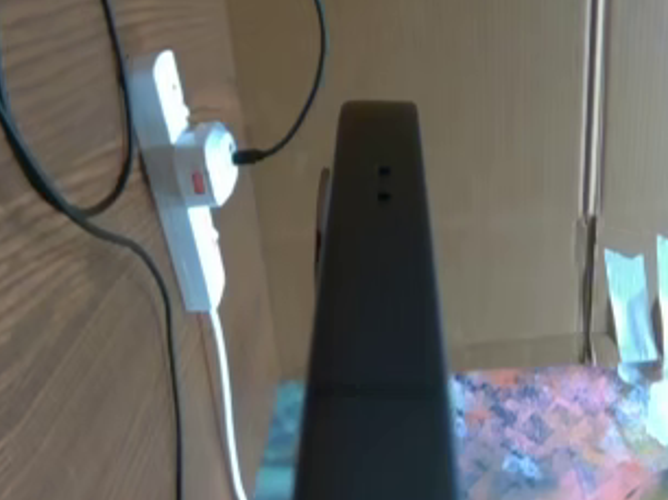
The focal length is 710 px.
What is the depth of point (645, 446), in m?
1.07
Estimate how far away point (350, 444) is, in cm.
7.4
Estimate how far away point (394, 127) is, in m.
0.12
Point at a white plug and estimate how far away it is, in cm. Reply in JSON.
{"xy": [191, 171], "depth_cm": 49.6}
